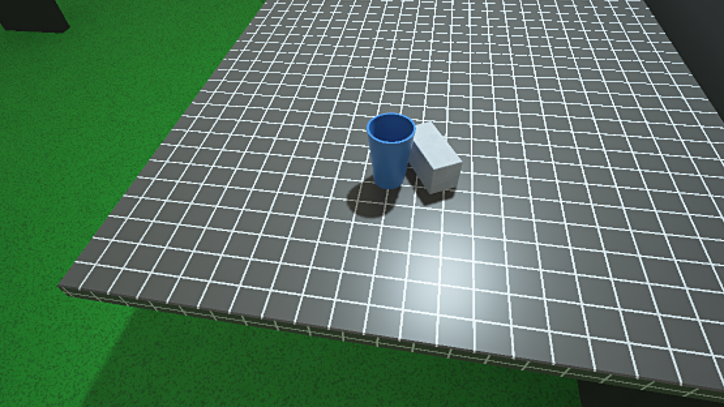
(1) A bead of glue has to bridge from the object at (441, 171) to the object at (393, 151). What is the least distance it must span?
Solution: 0.014m
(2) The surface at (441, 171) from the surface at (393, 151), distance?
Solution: 0.077m
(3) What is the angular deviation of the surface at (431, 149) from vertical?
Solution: 89 deg
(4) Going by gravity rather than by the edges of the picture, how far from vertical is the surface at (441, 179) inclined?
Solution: 0 deg
